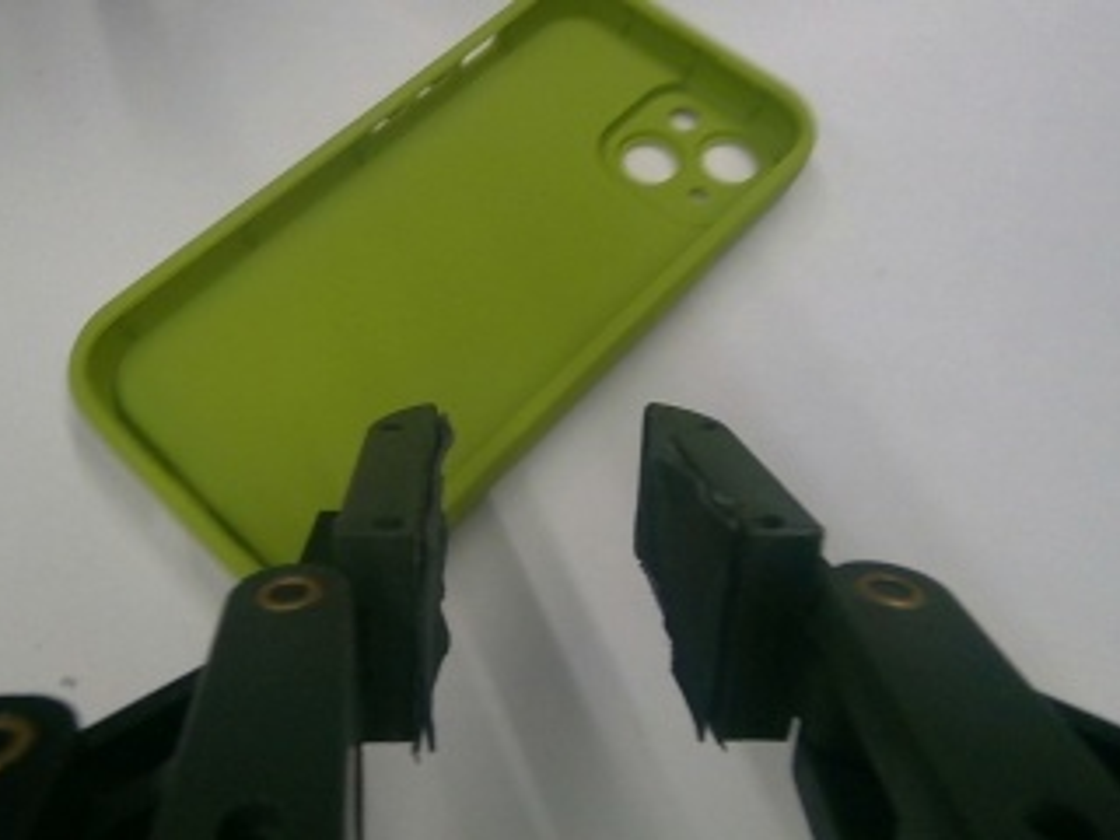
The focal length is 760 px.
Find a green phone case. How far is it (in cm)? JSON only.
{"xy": [453, 264], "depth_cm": 16.3}
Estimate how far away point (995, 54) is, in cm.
18.9
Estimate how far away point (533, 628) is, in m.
0.136
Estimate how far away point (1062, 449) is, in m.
0.148
